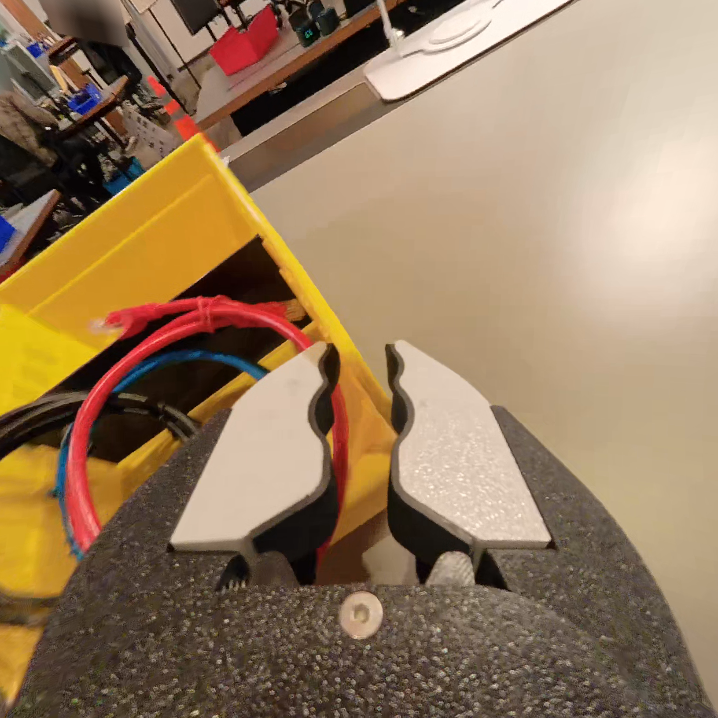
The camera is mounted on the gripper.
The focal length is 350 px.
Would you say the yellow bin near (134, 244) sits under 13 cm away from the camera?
No.

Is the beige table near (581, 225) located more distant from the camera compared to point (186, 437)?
Yes.

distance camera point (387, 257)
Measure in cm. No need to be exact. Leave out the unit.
28

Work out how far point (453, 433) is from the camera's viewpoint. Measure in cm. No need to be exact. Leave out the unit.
8

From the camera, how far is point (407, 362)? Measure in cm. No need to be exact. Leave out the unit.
11

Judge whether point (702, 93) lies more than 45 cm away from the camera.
No.

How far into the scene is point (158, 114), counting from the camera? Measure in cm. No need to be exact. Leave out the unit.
506

